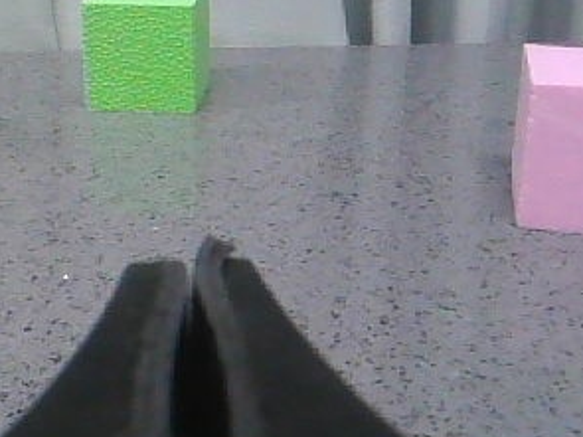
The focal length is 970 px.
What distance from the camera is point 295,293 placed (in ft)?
1.122

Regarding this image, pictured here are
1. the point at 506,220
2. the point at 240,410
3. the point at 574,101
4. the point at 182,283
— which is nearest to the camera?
the point at 240,410

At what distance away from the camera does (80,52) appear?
620 millimetres

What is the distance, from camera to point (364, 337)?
0.319 metres

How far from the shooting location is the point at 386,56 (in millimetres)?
622

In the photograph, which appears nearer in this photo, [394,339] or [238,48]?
[394,339]

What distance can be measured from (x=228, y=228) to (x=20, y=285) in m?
0.087

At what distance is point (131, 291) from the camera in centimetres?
11.0

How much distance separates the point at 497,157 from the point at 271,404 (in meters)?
0.395

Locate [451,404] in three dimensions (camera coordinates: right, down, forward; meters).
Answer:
(0.044, 0.051, 0.289)

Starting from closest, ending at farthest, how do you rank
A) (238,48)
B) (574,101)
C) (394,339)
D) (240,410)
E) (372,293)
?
(240,410) < (394,339) < (372,293) < (574,101) < (238,48)

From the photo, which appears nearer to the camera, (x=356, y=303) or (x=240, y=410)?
(x=240, y=410)

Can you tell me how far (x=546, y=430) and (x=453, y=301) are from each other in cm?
6.8

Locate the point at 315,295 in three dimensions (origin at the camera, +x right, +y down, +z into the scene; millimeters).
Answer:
(8, 26, 342)

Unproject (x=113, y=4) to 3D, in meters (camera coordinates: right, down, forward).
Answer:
(-0.092, -0.110, 0.488)

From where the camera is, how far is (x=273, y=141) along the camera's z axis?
477mm

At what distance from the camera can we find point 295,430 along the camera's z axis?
0.080 m

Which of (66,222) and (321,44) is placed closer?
(66,222)

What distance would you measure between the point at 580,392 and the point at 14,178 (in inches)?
9.95

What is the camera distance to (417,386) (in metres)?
0.297

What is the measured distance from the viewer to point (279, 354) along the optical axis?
9.5 cm

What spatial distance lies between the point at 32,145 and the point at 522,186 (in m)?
0.231

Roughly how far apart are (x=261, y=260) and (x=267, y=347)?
0.267 m
